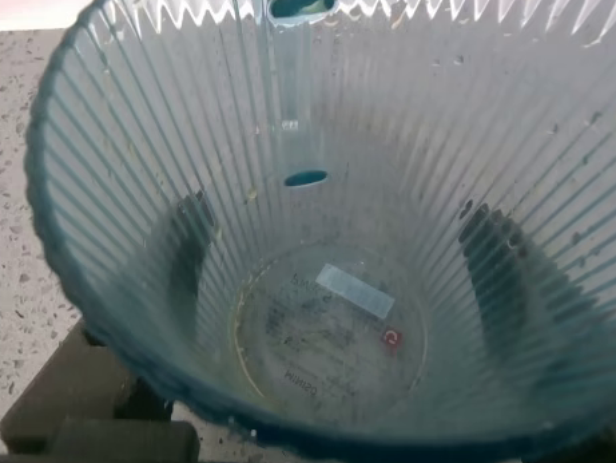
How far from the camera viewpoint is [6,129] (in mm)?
189

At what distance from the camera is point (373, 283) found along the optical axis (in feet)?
0.499

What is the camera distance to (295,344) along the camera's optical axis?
143mm

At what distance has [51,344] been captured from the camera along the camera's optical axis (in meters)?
0.144

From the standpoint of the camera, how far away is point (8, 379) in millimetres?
138

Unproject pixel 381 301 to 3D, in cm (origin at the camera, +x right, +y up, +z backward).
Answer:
(2.5, -2.4, -14.9)

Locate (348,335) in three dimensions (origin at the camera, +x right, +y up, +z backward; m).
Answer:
(0.013, -0.035, -0.145)

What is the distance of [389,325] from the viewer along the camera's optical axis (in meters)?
0.146

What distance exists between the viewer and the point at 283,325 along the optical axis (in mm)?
146

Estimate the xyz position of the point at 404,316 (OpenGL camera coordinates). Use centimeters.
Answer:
(3.2, -2.9, -14.7)

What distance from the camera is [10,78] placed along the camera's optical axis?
0.204 m

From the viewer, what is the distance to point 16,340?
0.472 feet

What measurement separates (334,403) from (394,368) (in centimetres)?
2.2

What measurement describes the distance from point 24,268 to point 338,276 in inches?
4.56

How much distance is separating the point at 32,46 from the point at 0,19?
24 mm
